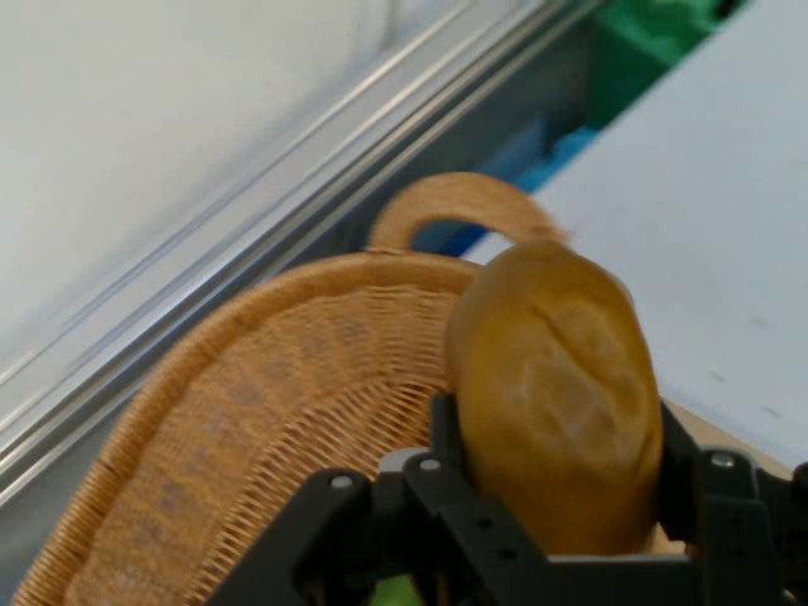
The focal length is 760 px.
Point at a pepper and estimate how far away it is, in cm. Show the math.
Pixel: (556, 398)
Edges: (460, 423), (654, 376)
Size in pixels = sqrt((654 - 460)^2 + (423 - 376)^2) = 200 px
Real size ≈ 4.0 cm
Depth = focal length * real size / size in pixels = 760 * 4.0 / 200 = 15.2 cm
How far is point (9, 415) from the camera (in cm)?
50.6
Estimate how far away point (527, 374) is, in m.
0.148
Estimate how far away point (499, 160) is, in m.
0.720
